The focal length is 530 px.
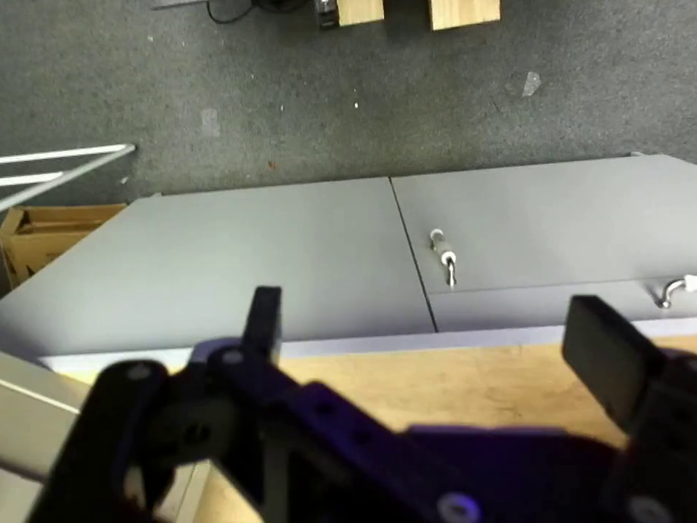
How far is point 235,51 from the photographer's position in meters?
1.140

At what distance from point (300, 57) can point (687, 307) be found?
881 millimetres

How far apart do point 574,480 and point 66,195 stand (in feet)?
4.526

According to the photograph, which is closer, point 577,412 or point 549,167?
point 577,412

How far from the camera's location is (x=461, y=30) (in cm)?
112.4

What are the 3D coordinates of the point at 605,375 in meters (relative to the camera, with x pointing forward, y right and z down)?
(0.143, 0.067, 0.030)

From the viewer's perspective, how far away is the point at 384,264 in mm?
713

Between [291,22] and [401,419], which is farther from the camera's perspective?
[291,22]

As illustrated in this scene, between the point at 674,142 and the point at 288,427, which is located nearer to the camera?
the point at 288,427

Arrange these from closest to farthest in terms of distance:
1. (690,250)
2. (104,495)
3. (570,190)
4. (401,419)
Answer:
(104,495), (401,419), (690,250), (570,190)

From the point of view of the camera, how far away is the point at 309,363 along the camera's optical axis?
47.2 cm

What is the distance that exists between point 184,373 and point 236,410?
2.0 centimetres

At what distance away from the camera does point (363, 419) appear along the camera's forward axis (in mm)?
90

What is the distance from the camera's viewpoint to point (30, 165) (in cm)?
122.7

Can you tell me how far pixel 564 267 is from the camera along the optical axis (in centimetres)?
65.9

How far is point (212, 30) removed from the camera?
1.126 metres

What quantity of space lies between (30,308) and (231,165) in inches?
25.41

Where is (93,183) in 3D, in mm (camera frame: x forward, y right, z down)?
(1238, -611, -187)

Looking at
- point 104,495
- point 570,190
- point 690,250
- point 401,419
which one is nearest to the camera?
point 104,495

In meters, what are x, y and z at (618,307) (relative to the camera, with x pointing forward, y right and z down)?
(0.560, 0.272, 0.047)

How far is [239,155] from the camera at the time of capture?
1.212 metres

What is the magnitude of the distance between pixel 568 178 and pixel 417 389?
0.683 m

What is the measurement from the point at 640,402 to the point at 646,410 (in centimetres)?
3.7
